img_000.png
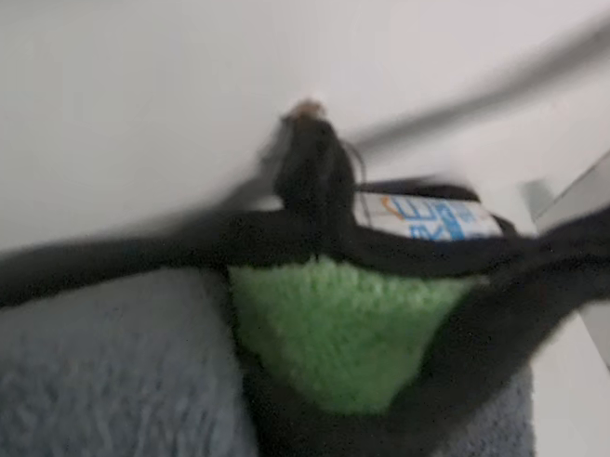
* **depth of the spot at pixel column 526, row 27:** 8.7 centimetres
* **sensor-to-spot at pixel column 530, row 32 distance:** 8.9 centimetres
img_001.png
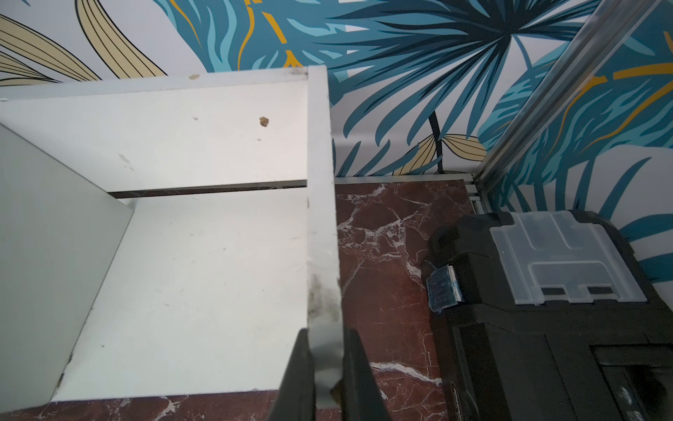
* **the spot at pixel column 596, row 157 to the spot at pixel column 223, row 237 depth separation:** 12.3 centimetres
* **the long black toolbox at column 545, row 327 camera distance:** 22.8 centimetres
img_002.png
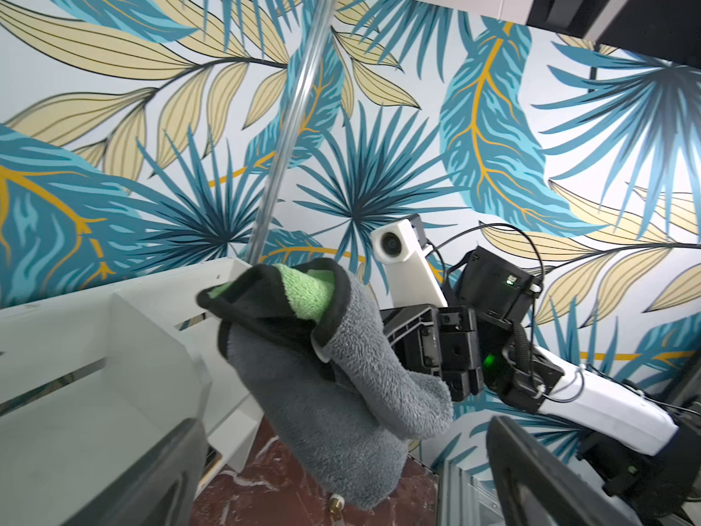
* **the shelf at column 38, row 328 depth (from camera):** 24.9 centimetres
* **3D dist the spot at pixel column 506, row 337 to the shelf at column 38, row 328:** 43.6 centimetres
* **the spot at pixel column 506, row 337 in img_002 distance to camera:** 30.9 centimetres
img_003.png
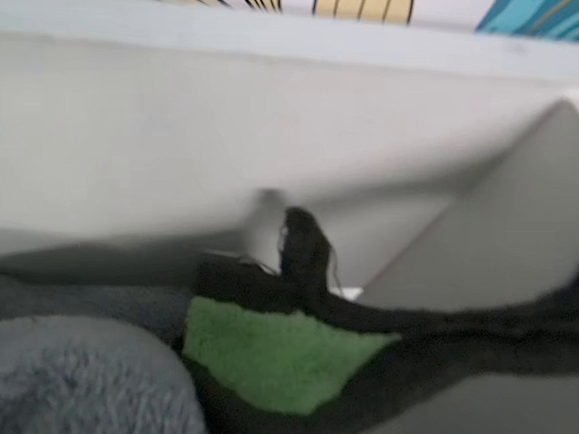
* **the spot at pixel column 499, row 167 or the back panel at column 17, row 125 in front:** the back panel at column 17, row 125
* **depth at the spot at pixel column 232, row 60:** 6.8 centimetres
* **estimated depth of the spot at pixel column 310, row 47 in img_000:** 7.3 centimetres
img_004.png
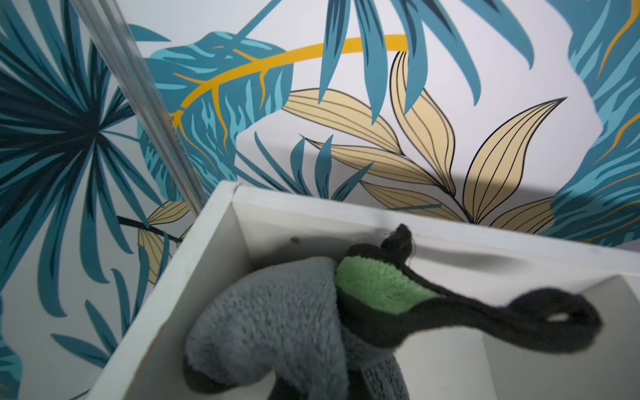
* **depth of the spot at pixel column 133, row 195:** 39.3 centimetres
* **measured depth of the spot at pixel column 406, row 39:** 25.8 centimetres
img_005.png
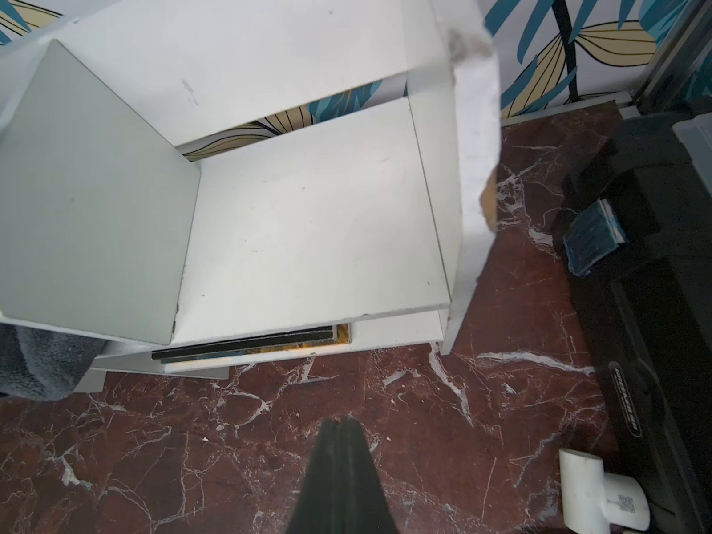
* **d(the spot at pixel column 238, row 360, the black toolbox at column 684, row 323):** 37.6 centimetres
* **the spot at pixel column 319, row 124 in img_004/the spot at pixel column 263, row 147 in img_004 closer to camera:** the spot at pixel column 319, row 124 in img_004
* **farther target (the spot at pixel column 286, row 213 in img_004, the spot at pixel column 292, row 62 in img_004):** the spot at pixel column 292, row 62 in img_004
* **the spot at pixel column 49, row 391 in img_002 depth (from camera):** 31.0 centimetres
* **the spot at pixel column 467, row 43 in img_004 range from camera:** 25.0 centimetres
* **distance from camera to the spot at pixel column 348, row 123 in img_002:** 76.6 centimetres
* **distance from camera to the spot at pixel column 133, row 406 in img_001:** 35.7 centimetres
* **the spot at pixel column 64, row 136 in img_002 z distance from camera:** 40.1 centimetres
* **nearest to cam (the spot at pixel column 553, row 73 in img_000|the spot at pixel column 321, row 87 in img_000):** the spot at pixel column 321, row 87 in img_000
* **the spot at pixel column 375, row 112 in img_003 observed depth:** 8.6 centimetres
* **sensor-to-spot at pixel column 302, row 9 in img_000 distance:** 6.6 centimetres
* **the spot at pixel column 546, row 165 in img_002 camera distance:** 63.2 centimetres
